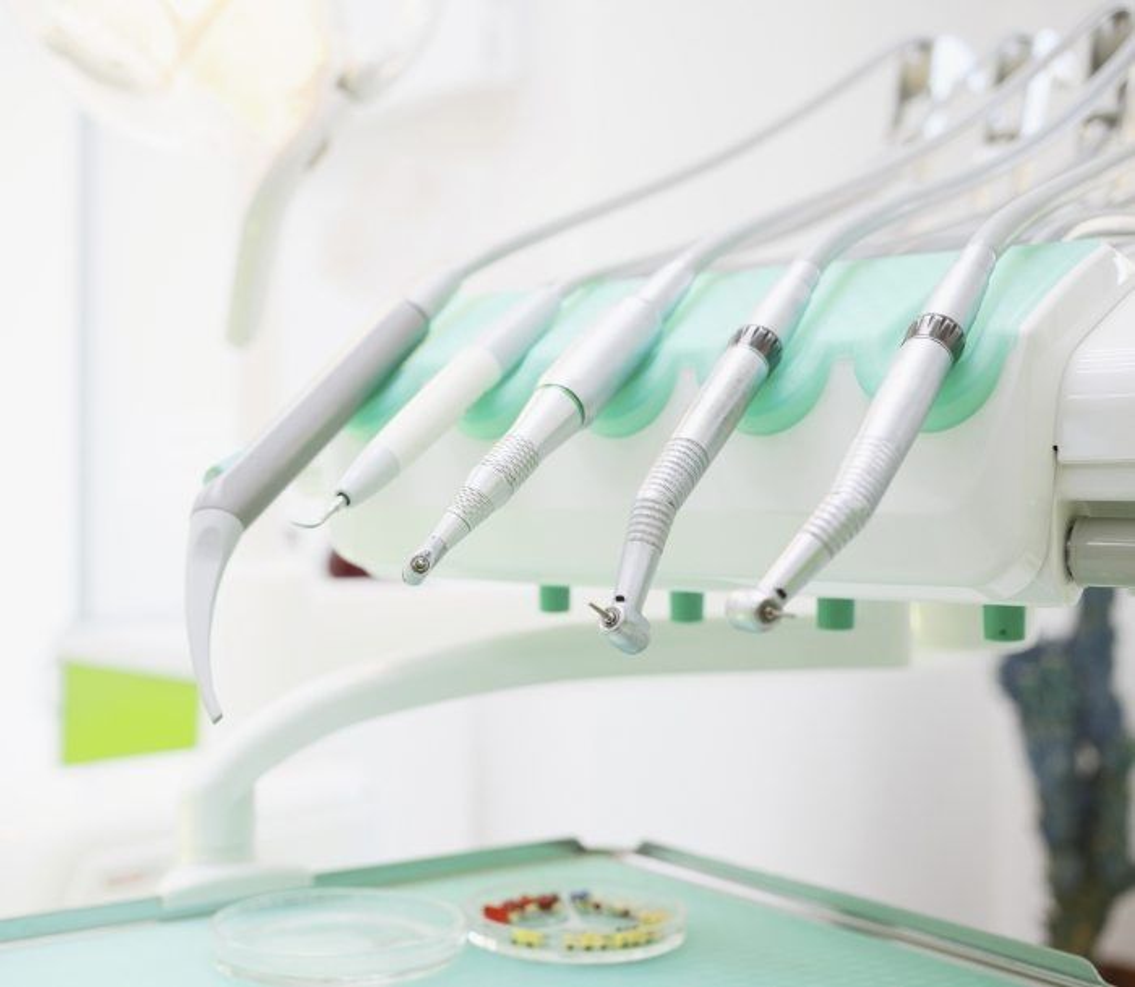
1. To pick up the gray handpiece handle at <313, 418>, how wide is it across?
Best guess: 2.0 centimetres.
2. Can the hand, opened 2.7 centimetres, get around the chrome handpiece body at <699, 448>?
Yep
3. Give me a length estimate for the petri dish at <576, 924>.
Around 9.4 centimetres long.
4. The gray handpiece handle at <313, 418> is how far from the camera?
Its depth is about 94.2 centimetres.
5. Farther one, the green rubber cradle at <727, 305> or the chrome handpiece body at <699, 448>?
the green rubber cradle
